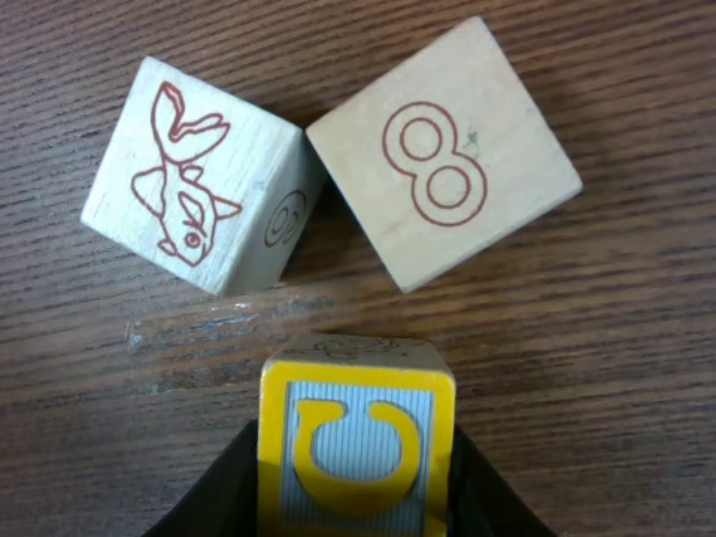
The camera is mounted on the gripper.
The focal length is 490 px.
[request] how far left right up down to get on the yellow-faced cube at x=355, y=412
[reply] right by 0.1 centimetres, then up by 2.2 centimetres
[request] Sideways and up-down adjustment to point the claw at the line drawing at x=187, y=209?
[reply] left by 2.6 centimetres, then up by 4.7 centimetres
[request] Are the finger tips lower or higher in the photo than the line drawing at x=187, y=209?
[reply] lower
